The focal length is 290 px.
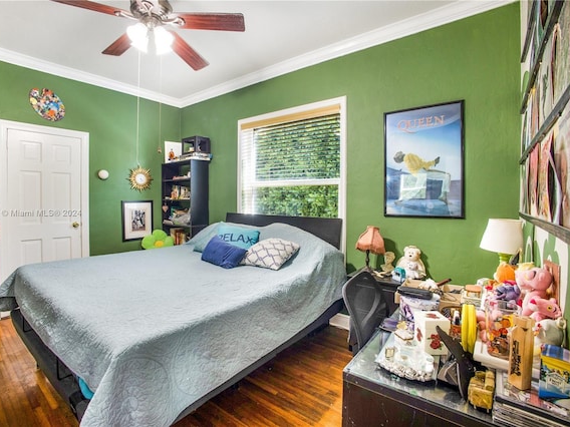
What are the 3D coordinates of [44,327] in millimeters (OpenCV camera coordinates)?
(-1409, 667, 1649)

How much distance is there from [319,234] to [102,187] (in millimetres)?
2954

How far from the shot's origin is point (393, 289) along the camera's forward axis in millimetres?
2384

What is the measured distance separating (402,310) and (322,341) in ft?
4.57

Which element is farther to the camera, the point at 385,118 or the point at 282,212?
the point at 282,212

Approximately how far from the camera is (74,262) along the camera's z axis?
2.56m

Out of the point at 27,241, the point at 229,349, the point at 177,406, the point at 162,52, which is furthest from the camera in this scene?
the point at 27,241

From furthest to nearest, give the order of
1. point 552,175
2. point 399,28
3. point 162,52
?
point 399,28, point 162,52, point 552,175

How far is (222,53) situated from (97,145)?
2093 mm

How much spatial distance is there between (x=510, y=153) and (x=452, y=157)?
37 centimetres

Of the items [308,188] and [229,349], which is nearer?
[229,349]

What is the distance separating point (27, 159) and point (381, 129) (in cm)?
387

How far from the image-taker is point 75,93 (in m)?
3.54

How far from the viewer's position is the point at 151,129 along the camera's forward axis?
4.30m

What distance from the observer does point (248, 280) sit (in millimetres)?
2190

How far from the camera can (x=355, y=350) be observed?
5.54 feet

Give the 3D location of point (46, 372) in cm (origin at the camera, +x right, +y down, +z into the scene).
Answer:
(-138, 92, 163)

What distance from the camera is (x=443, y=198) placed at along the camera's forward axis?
8.14 ft

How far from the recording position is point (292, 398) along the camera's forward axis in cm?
194

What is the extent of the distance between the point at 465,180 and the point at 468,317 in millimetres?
1679

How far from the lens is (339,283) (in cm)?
274

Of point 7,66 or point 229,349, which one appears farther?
point 7,66

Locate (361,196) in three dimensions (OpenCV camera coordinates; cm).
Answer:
(76, -16, 291)
